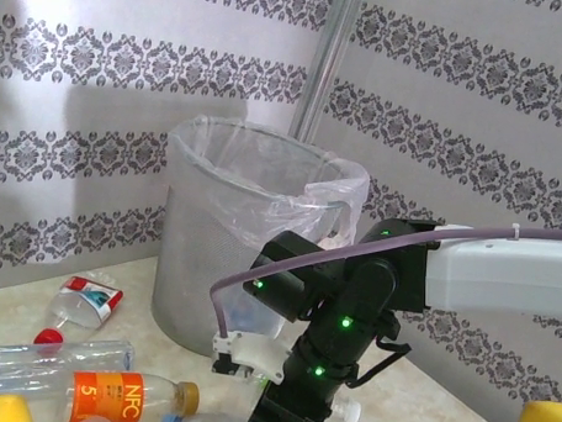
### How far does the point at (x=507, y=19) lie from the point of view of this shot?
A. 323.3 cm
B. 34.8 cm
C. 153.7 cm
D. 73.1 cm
D.

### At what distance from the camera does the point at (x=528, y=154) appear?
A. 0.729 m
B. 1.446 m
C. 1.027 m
A.

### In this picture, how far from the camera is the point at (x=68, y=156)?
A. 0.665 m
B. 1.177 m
A.

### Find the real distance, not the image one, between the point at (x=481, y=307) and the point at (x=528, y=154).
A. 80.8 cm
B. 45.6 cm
B.

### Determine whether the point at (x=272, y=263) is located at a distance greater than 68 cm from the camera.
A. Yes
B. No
B.

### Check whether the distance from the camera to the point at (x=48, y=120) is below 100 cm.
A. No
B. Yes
B.

